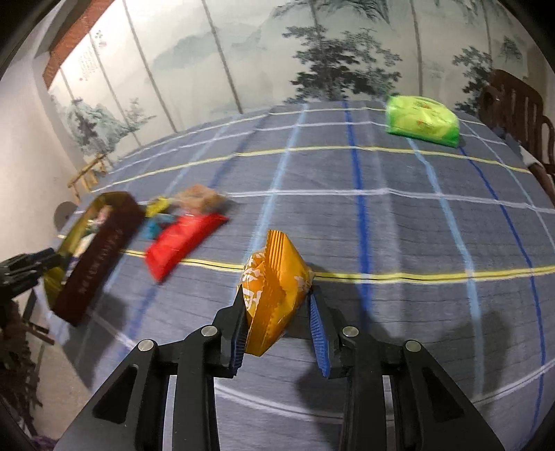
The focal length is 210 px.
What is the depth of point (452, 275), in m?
0.137
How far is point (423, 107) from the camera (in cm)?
25.5
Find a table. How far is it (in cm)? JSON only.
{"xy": [399, 222], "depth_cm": 18.8}
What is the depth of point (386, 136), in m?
0.304
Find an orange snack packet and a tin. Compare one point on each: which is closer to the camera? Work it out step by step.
Orange snack packet: pixel (276, 288), depth ≈ 9.9 cm
Tin: pixel (101, 250), depth ≈ 23.5 cm
Compare the depths: 9.9 < 23.5
Closer to the camera: orange snack packet
